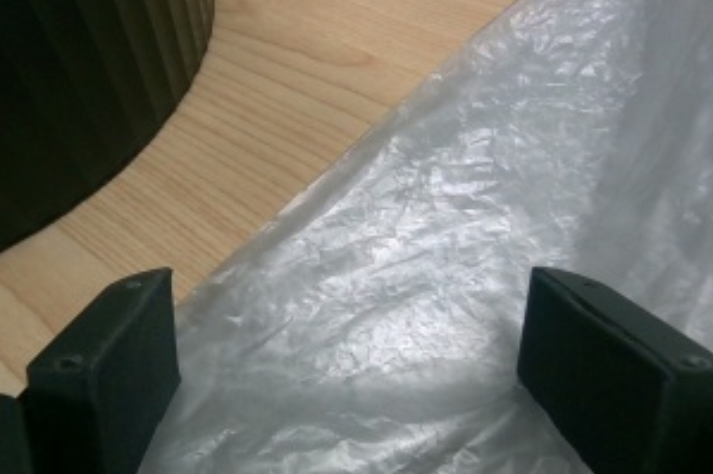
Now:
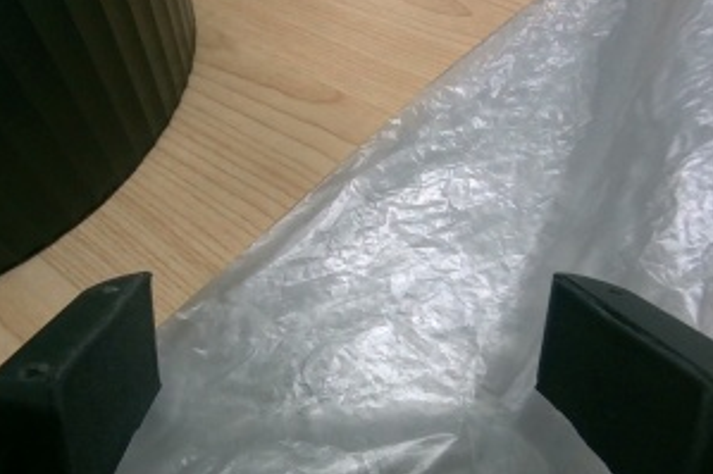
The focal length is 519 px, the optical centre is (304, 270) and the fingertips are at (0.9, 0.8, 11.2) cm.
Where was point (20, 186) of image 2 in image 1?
[37, 145]
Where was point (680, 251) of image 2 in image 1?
out of view
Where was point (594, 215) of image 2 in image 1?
[654, 171]
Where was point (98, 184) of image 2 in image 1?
[119, 149]
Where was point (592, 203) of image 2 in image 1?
[650, 158]
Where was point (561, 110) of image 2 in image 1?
[609, 67]
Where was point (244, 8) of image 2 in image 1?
out of view
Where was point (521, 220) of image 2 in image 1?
[571, 180]
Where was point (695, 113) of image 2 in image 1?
out of view
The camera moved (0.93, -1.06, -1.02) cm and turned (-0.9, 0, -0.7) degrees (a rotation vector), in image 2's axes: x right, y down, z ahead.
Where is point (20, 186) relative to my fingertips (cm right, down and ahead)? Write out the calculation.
Same point in image 1: (37, 145)
Lens distortion: small
Corrected for the turn = (37, 145) rotated by (0.9, 0, 0.7) degrees = (38, 133)
Parallax in y = 133 - 186 = -53 px
Pixels from centre = 133 - 270 = -137 px
Depth = (focal length * move down - pixels from centre * move ahead) / parallax = (519 * (-1.06) - (-137) * (-1.02)) / (-53) = (-550.14 - 139.74) / (-53) = -689.88 / (-53) = 13.0 cm
Right of the camera = (x - centre x) * depth / focal length = (20 - 304) * 13.0 / 519 = -7.1 cm
Down from the camera = (y - centre y) * depth / focal length = (186 - 270) * 13.0 / 519 = -2.1 cm
Offset = (right, down, depth) - fingertips = (-7.1, -2.1, 13.0) - (0.9, 0.8, 11.2) = (-8.0, -2.9, 1.8) cm
Between the fingers? no
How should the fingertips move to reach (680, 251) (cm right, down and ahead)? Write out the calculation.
Same point in image 1: out of view, so can't triangulate
Depth: about 12.8 cm
Right of the camera = (x - centre x) * depth / focal length = (680 - 304) * 12.8 / 519 = 9.3 cm
Down from the camera = (y - centre y) * depth / focal length = (251 - 270) * 12.8 / 519 = -0.5 cm
Offset = (right, down, depth) - fingertips = (9.3, -0.5, 12.8) - (0.9, 0.8, 11.2) = (8.4, -1.3, 1.6) cm
Between the fingers? no
